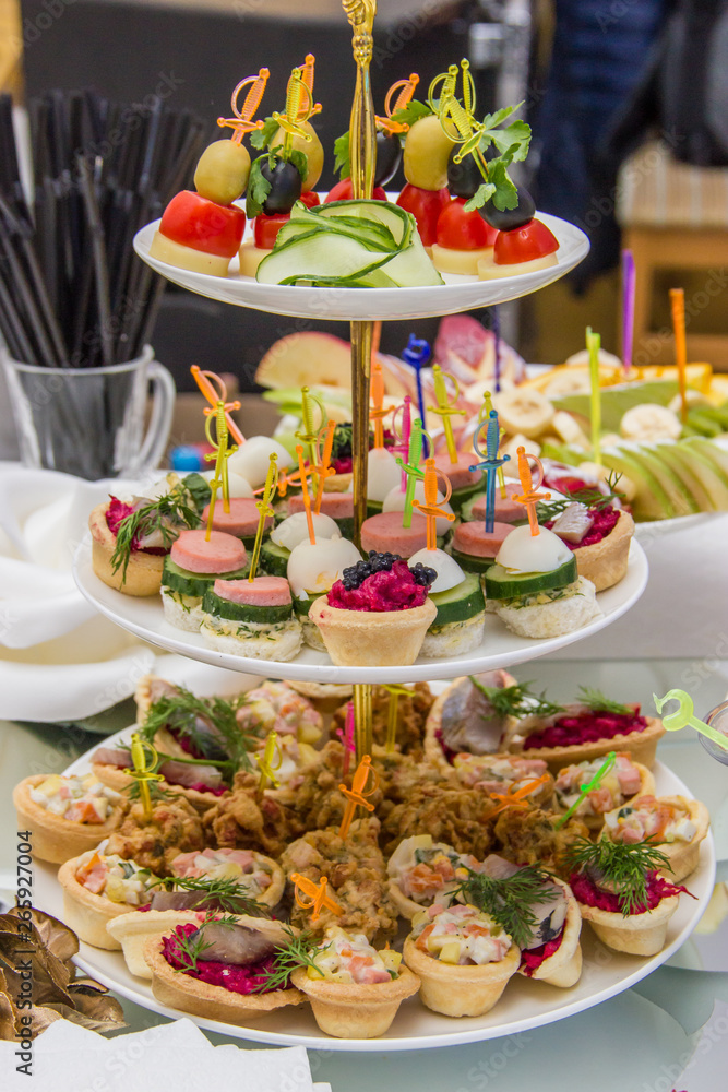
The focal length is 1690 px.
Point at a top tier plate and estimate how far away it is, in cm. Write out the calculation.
Position in the image: (373, 297)
Endpoints: (141, 258), (583, 258)
Apparent span = 583 − 141 = 442 px
Real span ≈ 15.5 cm
Distance from the camera = focal length × real span / apparent span = 1690 × 15.5 / 442 = 59.3 cm
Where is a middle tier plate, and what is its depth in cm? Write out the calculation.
Position in the image: (322, 666)
Endpoints: (86, 596), (628, 609)
Apparent span = √((628 − 86)² + (609 − 596)²) = 542 px
Real span ≈ 20.5 cm
Distance from the camera = focal length × real span / apparent span = 1690 × 20.5 / 542 = 63.9 cm
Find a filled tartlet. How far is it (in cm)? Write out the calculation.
Position in the image: (219, 969)
Endpoints: (147, 963), (302, 995)
Apparent span = √((302 − 147)² + (995 − 963)²) = 158 px
Real span ≈ 5.9 cm
Distance from the camera = focal length × real span / apparent span = 1690 × 5.9 / 158 = 63.1 cm
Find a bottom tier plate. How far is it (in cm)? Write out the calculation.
Position in the image: (410, 1013)
Endpoints: (99, 981), (683, 942)
Apparent span = √((683 − 99)² + (981 − 942)²) = 585 px
Real span ≈ 22.2 cm
Distance from the camera = focal length × real span / apparent span = 1690 × 22.2 / 585 = 64.1 cm
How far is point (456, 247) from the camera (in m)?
0.648
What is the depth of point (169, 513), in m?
0.701
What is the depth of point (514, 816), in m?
0.715
